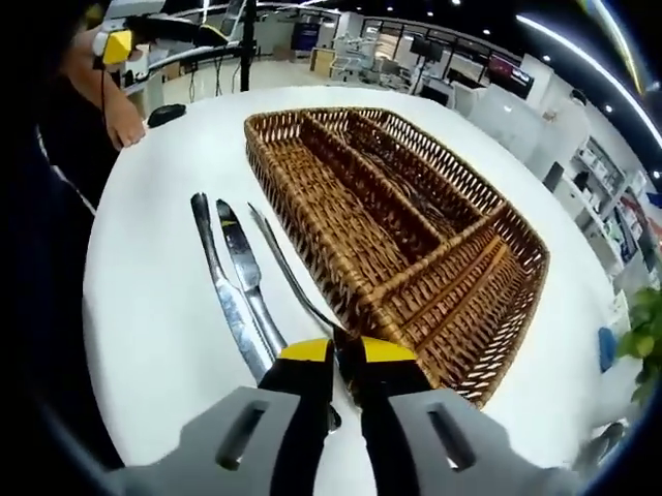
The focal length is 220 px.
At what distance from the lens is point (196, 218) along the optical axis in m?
0.182

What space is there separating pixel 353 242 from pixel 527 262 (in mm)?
245

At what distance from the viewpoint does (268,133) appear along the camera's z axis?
259 millimetres

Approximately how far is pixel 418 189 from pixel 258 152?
0.193 m

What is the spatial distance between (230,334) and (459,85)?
2284 mm

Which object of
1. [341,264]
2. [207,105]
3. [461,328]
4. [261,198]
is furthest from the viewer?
[207,105]

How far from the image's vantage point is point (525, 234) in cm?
21.6

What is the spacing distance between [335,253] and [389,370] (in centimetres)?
7.2

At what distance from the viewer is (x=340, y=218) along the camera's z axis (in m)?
0.210

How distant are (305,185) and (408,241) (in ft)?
0.401

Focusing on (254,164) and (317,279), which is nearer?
(317,279)

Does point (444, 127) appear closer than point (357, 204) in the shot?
No

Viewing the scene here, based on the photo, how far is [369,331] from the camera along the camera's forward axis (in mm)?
120

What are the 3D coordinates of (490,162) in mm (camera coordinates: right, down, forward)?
(396, -210, 462)

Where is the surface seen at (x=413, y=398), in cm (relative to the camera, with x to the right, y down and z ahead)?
(2.4, 5.4, 5.8)

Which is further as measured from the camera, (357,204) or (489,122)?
(489,122)

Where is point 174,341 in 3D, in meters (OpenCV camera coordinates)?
(-0.125, 0.075, 0.113)

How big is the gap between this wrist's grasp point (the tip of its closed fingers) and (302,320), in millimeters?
50

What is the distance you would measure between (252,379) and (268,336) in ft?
0.114

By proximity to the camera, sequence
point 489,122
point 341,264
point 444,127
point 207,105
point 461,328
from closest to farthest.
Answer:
point 341,264 → point 461,328 → point 207,105 → point 444,127 → point 489,122

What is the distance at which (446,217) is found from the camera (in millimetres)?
237

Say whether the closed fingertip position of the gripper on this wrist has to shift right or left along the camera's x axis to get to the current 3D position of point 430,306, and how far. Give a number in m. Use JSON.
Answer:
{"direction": "right", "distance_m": 0.062}

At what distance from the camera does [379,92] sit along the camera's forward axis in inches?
24.93

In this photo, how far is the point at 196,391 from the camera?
0.097 metres

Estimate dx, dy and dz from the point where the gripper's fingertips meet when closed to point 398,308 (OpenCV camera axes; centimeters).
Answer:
(3.2, -0.3, 3.4)

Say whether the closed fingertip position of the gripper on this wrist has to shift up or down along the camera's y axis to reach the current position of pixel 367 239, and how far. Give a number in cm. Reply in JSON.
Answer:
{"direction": "up", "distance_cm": 5.7}

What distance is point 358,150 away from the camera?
29.9cm
